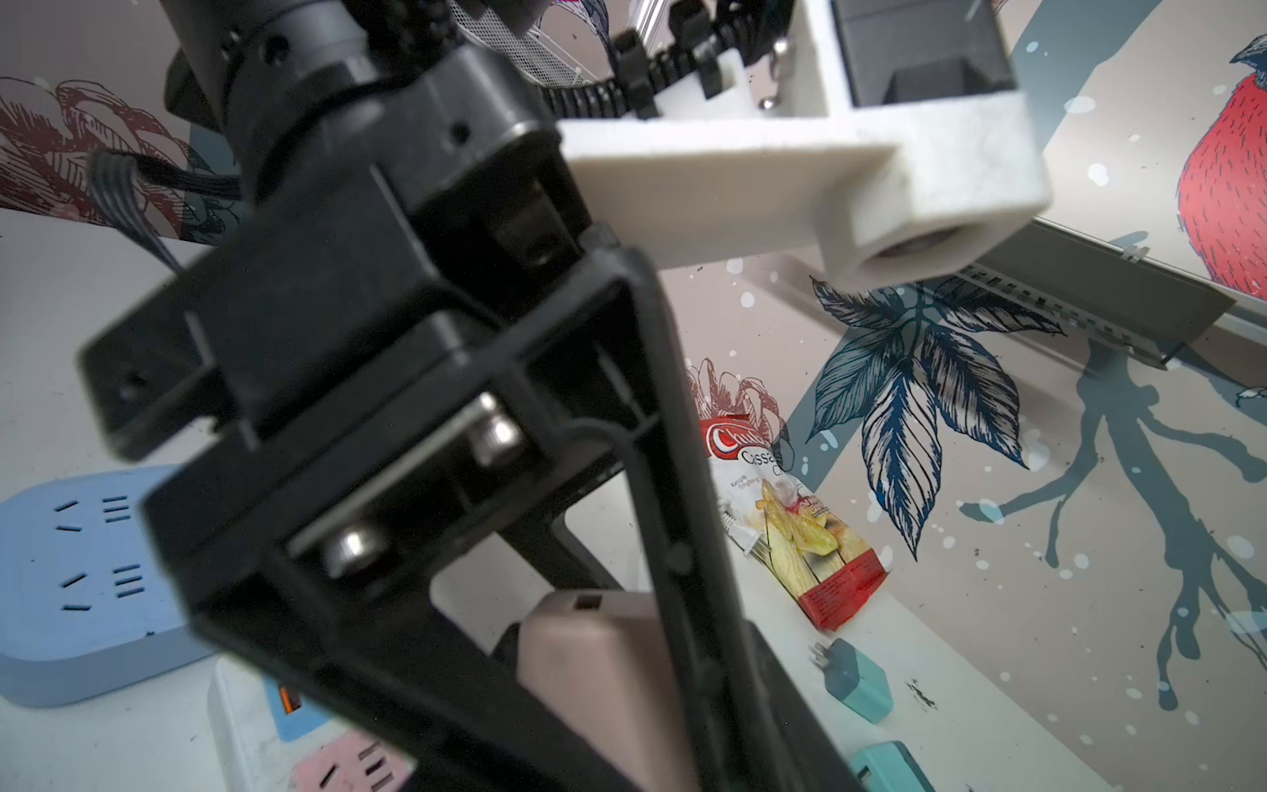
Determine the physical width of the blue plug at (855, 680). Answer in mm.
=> 43 millimeters.
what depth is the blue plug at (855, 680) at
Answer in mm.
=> 362 millimeters.
